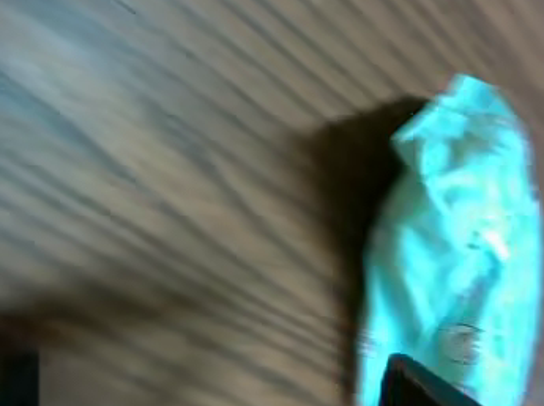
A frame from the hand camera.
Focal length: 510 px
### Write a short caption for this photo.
Crinkled item on a wood-grain surface

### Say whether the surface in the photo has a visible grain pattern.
Yes, it does.

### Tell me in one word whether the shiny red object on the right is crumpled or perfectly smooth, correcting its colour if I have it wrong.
Turquoise

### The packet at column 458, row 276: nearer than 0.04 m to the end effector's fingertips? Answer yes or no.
No

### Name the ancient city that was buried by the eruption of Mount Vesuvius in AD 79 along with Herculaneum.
Pompeii

